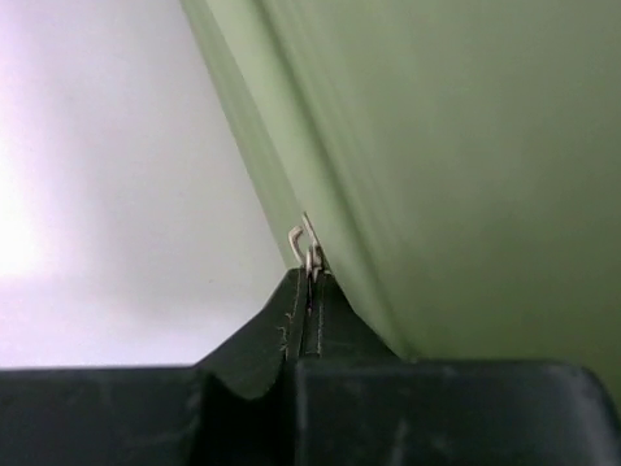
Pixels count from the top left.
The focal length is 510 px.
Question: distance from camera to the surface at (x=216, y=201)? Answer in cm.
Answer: about 24.0 cm

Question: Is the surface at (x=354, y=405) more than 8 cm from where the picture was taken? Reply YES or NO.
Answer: NO

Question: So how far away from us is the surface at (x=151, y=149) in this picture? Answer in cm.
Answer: about 23.8 cm

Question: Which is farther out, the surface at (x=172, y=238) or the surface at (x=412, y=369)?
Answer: the surface at (x=172, y=238)

